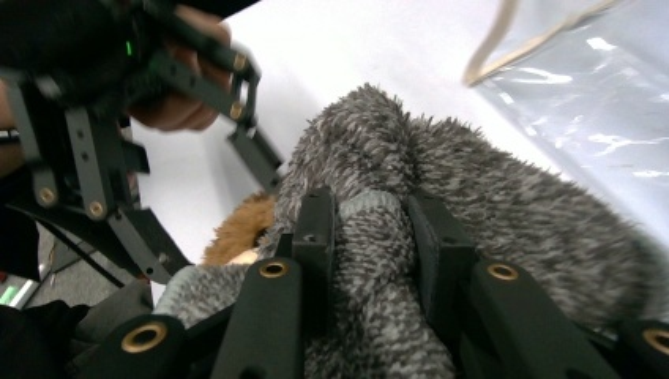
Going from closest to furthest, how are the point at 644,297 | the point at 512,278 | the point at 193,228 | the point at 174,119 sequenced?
1. the point at 512,278
2. the point at 644,297
3. the point at 174,119
4. the point at 193,228

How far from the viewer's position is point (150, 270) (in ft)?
0.499

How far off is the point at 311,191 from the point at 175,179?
0.268m

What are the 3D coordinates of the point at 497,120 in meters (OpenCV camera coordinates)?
(0.123, -0.052, 0.258)

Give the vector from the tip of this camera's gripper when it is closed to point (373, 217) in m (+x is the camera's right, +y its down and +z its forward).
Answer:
(0.001, 0.001, -0.025)

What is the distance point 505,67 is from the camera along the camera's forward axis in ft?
0.924

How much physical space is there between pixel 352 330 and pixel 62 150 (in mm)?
158

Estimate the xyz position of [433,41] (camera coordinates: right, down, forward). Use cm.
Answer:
(9.4, -14.1, 32.6)

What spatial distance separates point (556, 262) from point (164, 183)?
0.320 metres

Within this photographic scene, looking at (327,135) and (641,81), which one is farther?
(641,81)

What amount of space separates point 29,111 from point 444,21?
1.096 feet

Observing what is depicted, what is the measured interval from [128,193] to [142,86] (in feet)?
0.166

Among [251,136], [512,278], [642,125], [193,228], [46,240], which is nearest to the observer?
[512,278]

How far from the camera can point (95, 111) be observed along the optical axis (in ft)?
0.501

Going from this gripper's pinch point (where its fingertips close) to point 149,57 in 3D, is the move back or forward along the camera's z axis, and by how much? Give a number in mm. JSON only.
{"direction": "forward", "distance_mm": 39}

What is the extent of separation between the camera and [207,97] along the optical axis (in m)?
0.152

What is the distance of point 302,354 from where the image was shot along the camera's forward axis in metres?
0.051

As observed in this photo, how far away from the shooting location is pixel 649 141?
0.217m

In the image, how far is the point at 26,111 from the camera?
145mm

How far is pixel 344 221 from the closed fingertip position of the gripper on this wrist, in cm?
2.4

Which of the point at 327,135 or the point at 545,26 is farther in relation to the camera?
the point at 545,26

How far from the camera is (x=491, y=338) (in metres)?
0.057

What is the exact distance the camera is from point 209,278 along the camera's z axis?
0.086 meters

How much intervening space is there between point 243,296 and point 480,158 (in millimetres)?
94

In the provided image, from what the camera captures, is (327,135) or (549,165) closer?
(327,135)

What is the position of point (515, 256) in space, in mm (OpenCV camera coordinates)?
(52, 19, 98)

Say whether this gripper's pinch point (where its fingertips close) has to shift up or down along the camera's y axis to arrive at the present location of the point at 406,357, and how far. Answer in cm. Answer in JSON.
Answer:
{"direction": "down", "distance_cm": 2.6}
